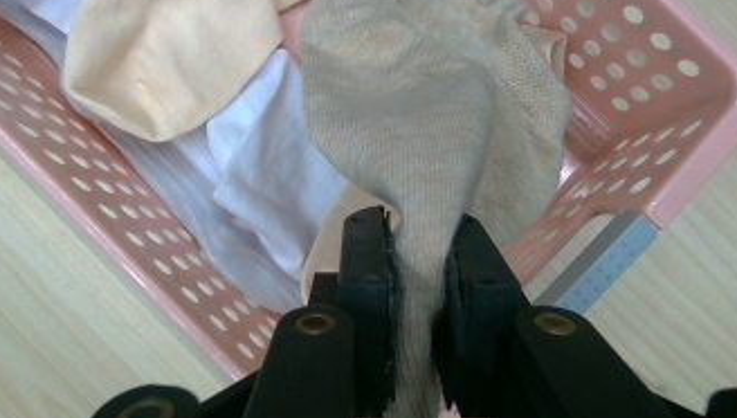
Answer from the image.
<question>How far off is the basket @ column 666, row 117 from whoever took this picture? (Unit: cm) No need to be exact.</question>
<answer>Measured from the camera, the basket @ column 666, row 117 is 21 centimetres away.</answer>
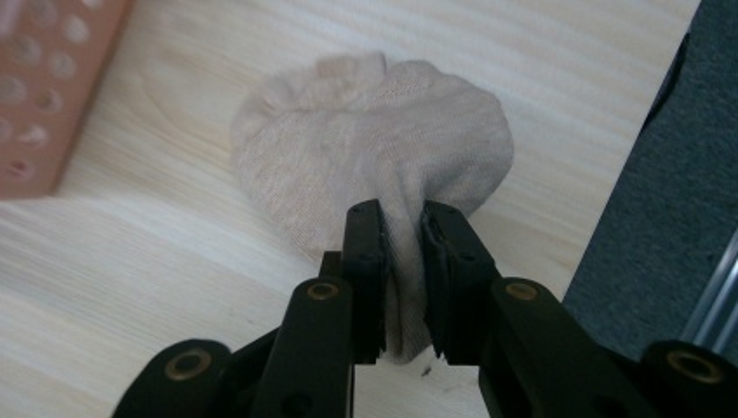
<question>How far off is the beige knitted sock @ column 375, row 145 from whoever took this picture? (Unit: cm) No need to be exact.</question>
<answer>Measured from the camera, the beige knitted sock @ column 375, row 145 is 12 centimetres away.</answer>
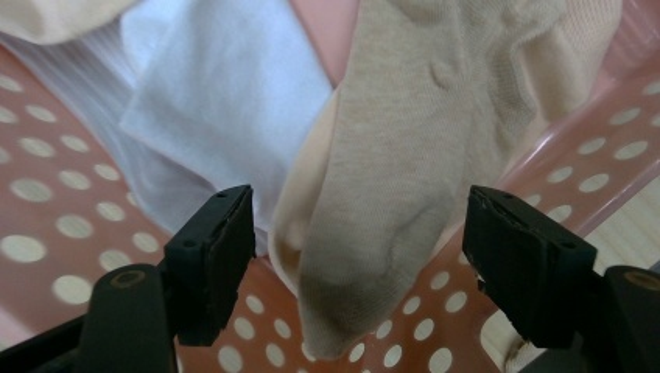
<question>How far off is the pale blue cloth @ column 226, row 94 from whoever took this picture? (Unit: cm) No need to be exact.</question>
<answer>Measured from the camera, the pale blue cloth @ column 226, row 94 is 12 centimetres away.</answer>
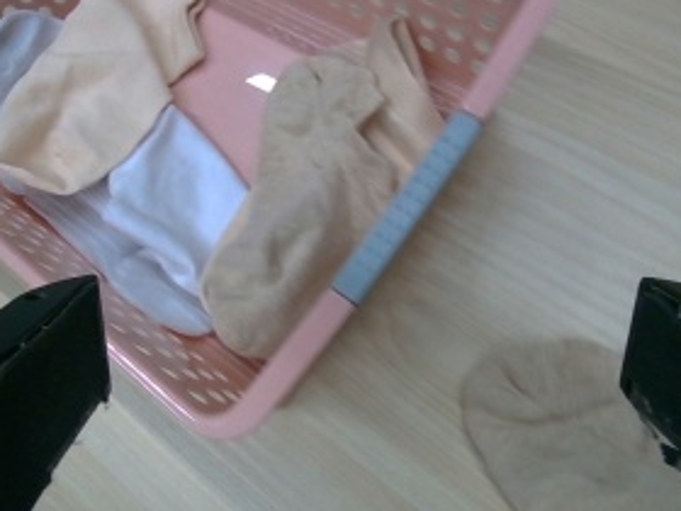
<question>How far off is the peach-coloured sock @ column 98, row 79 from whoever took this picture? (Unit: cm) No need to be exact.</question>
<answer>Measured from the camera, the peach-coloured sock @ column 98, row 79 is 30 centimetres away.</answer>
